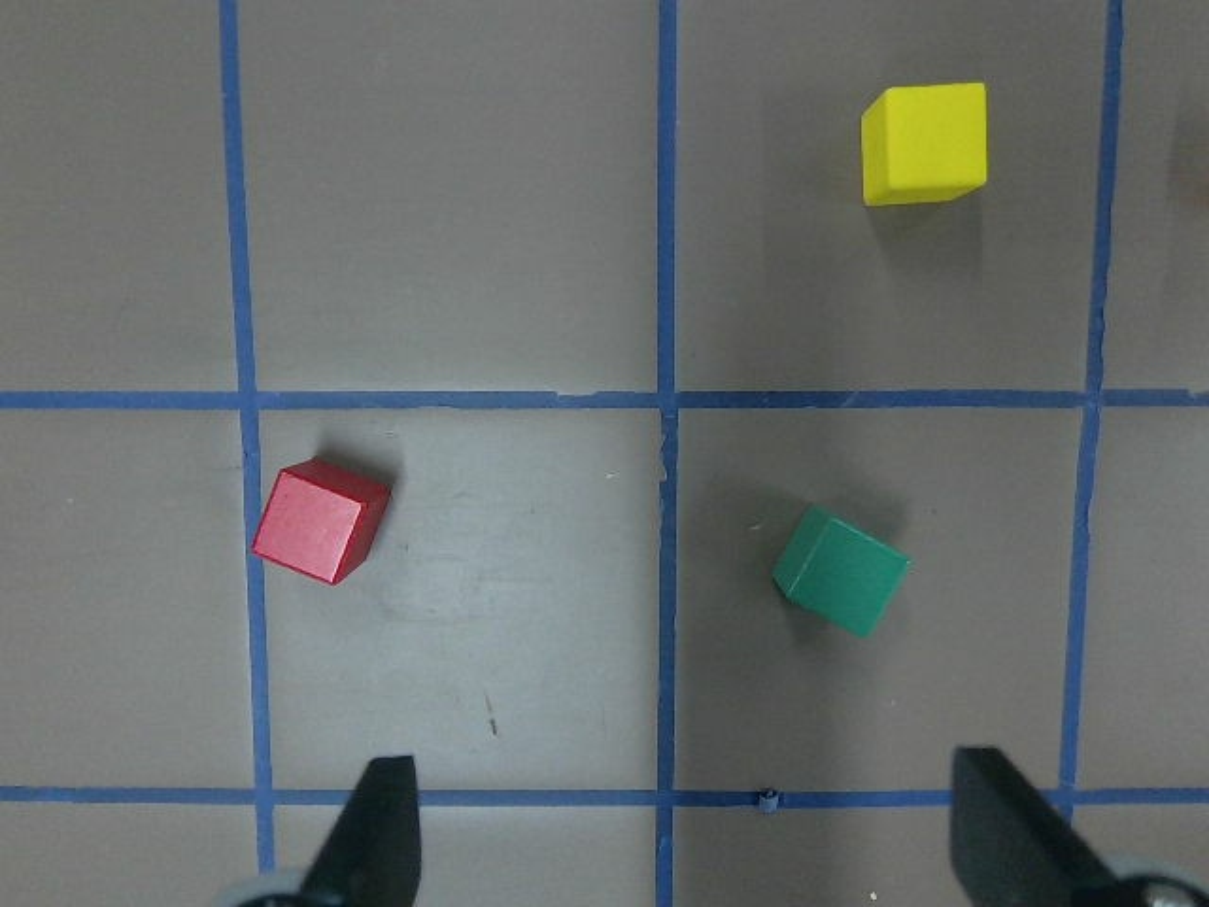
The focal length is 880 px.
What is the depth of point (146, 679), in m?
0.520
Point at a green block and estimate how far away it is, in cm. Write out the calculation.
Pixel: (834, 571)
Edge pixels: (787, 544), (888, 600)
Apparent size = √((888 − 787)² + (600 − 544)²) = 115 px
True size ≈ 6.1 cm
Distance from the camera = focal length × true size ÷ apparent size = 880 × 6.1 ÷ 115 = 46.7 cm
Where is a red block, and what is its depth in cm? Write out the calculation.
Pixel: (325, 511)
Edge pixels: (301, 571), (340, 468)
Apparent size = √((340 − 301)² + (571 − 468)²) = 110 px
True size ≈ 6.2 cm
Distance from the camera = focal length × true size ÷ apparent size = 880 × 6.2 ÷ 110 = 49.6 cm
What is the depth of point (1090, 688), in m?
0.518
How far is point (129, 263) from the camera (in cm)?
49.2
